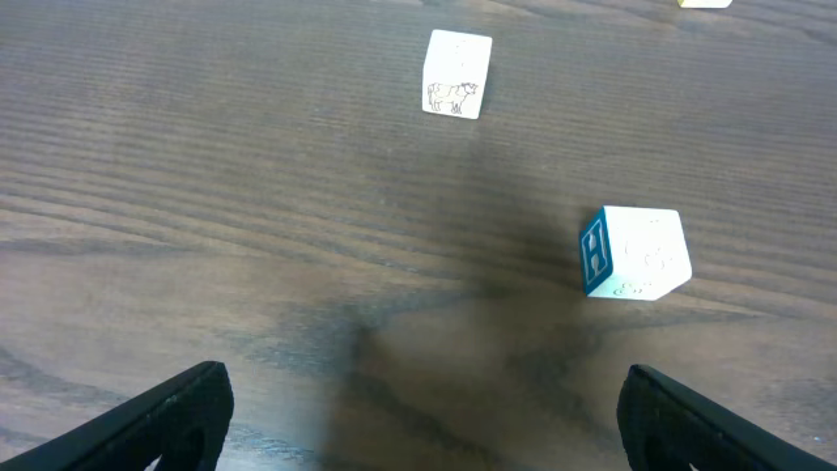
For it to be horizontally centred in the picture, the cube seen at (632, 240) would have to travel to the left.
Direction to move the gripper sideways, toward the cow drawing seen at (442, 93): right.
The vertical direction in the picture that takes the cow drawing seen at (442, 93) to the cube seen at (632, 240) is down.
